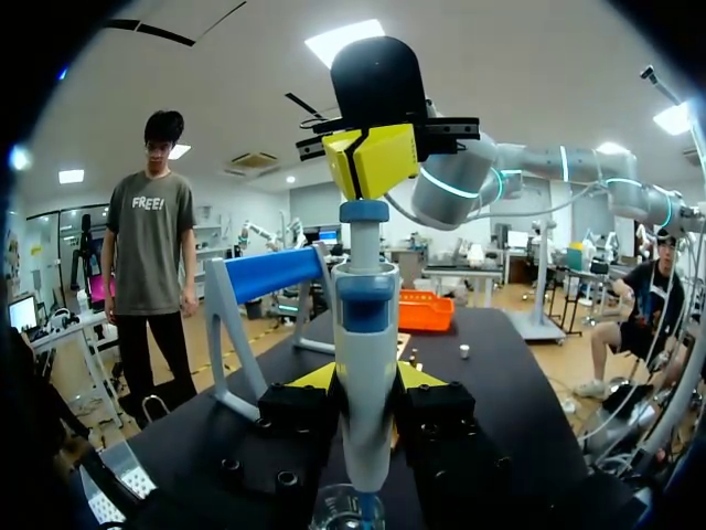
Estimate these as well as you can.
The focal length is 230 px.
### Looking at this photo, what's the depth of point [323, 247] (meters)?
About 3.019 m.

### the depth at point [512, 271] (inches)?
About 178.2 in.

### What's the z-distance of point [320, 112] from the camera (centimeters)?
About 230.8 cm.

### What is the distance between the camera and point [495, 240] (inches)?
About 190.6 in.

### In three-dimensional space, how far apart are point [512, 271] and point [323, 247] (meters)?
About 4.144 m.

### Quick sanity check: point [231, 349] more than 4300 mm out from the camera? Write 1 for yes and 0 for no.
0

